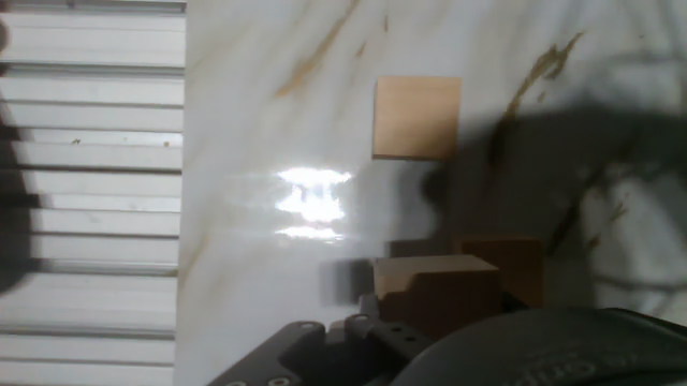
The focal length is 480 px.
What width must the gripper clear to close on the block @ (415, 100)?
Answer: Approximately 49 mm
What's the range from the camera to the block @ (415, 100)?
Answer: Approximately 290 mm
